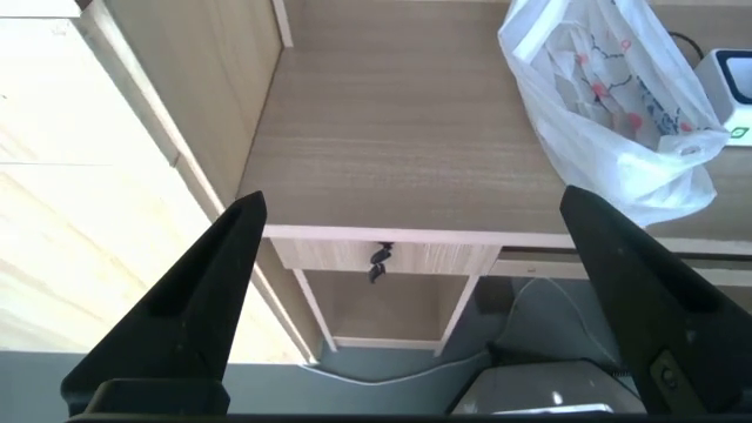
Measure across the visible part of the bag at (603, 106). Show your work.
True span ≈ 18.5 cm
Endpoints: (541, 141), (686, 61)
Apparent span = sqrt((686 - 541)^2 + (141 - 61)^2) = 166 px
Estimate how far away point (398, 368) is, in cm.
103.8
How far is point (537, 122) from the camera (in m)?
0.47
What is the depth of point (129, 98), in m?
0.27
